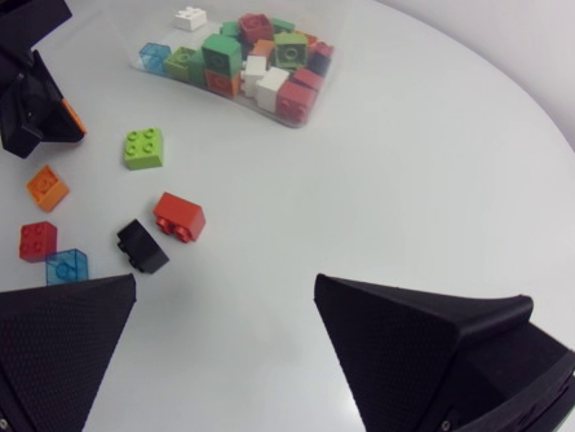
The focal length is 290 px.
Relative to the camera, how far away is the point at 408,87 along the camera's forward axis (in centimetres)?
33.5

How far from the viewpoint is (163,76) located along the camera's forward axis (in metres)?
0.286

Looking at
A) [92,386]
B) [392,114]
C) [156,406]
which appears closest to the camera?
[92,386]

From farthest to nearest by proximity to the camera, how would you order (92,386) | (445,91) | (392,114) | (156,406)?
(445,91), (392,114), (156,406), (92,386)

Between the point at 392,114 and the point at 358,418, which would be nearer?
the point at 358,418

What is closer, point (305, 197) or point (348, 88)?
point (305, 197)

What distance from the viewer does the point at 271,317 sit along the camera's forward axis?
208mm

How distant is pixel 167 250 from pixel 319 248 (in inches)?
4.76

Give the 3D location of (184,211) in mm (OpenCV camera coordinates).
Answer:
(-72, -3, 197)

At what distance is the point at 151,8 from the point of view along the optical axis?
0.189 meters

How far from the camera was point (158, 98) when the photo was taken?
0.893ft

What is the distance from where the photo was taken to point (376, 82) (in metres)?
0.327

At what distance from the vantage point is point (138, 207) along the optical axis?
0.224m

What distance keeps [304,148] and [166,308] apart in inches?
7.25

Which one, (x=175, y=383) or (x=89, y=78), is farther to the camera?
(x=89, y=78)

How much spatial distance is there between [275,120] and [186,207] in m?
0.133

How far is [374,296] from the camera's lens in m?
0.073

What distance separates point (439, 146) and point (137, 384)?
0.372m

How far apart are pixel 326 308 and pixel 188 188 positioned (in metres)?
0.177

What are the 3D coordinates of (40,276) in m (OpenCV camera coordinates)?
(-0.210, 0.056, 0.185)

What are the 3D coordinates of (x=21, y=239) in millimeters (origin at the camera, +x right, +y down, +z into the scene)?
(-226, 24, 176)

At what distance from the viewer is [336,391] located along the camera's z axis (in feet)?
0.635

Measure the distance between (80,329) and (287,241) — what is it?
0.184 meters
